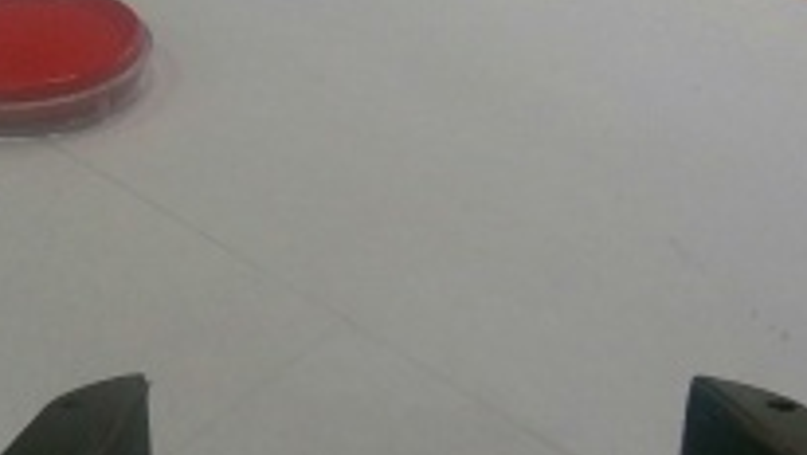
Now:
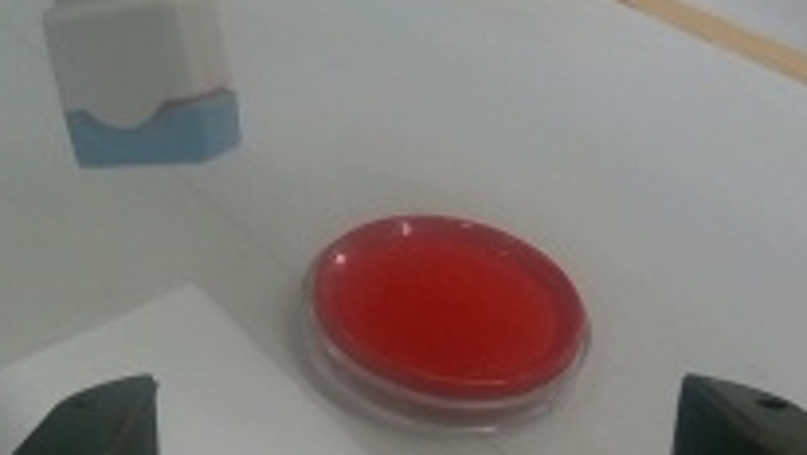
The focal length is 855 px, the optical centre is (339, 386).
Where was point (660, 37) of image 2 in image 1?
out of view
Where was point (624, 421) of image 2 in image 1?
[185, 119]
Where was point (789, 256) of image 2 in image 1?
out of view
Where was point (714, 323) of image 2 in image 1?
[293, 49]
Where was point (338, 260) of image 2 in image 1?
out of view
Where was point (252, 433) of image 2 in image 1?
out of view
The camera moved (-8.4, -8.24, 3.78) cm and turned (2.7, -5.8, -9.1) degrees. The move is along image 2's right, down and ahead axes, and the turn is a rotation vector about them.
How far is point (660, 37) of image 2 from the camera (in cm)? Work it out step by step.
Match in image 1: out of view, so can't triangulate
Depth ≈ 42.6 cm
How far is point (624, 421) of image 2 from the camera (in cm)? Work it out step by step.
Match in image 1: (185, 119)
Lens distortion: small
With the camera's turn undone = (185, 119) rotated by (-2.7, 5.8, 9.1) degrees = (314, 151)
Shift in x = 314 − 624 = -310 px
Pixels from centre = 314 − 339 = -25 px
Depth = (focal length × move right − pixels from centre × move ahead) ÷ shift = (855 × (-8.4) − (-25) × 3.78) ÷ (-310) = (-7182 − (-94.5)) ÷ (-310) = -7087.5 ÷ (-310) = 22.9 cm
